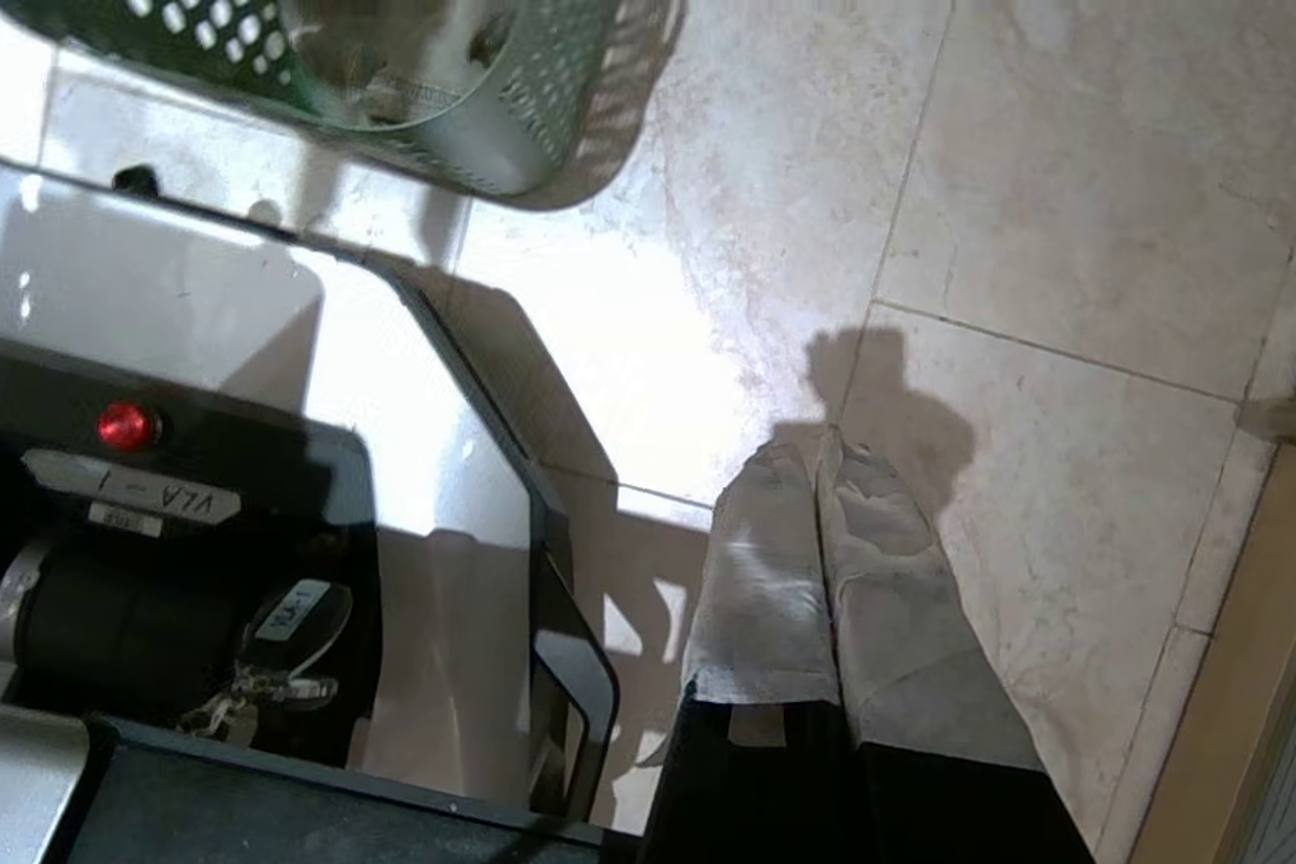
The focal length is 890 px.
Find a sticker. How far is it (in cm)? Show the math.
Pixel: (115, 517)
Edges: (88, 510), (161, 528)
Apparent span = sqrt((161 - 88)^2 + (528 - 510)^2) = 75 px
True span: about 4.1 cm
Depth = focal length * true span / apparent span = 890 * 4.1 / 75 = 48.7 cm
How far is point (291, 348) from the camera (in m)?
0.481
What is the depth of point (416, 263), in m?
0.733
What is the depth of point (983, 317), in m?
0.755
